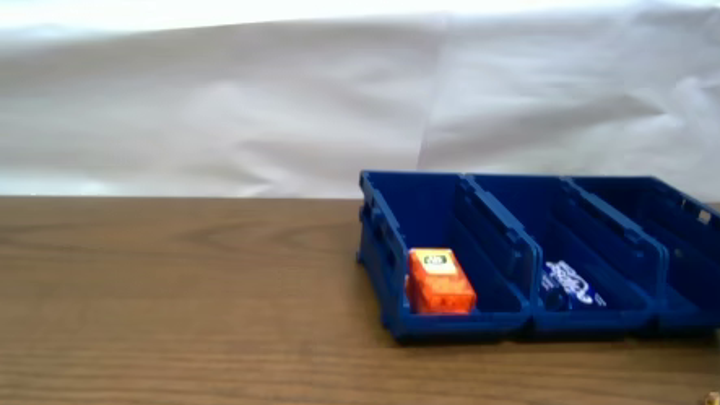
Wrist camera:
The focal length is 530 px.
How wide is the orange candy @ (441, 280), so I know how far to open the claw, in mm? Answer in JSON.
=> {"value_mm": 46}
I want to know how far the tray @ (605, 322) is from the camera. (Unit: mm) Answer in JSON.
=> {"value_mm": 398}
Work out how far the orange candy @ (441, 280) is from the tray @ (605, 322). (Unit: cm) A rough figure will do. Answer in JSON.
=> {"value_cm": 13}
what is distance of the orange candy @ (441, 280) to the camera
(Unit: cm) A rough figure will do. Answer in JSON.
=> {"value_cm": 40}
